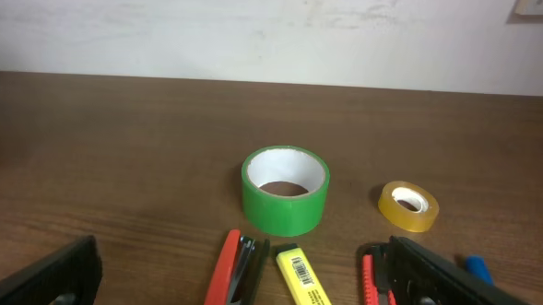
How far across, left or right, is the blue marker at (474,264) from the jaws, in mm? Right: 195 mm
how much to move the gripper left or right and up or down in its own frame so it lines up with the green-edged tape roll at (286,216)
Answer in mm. Right: 37 mm, then down: 109 mm
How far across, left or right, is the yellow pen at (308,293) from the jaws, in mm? Right: 49 mm
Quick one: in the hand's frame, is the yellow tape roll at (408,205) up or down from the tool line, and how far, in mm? Down: 126 mm
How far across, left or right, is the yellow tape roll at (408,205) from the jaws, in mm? Right: 175 mm
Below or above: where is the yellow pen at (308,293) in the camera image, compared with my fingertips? Below
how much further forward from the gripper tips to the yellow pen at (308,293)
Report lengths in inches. Approx. 3.6 in
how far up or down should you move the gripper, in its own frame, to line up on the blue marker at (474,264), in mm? Down: 130 mm
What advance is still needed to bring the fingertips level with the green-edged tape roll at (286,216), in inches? Approx. 6.0 in
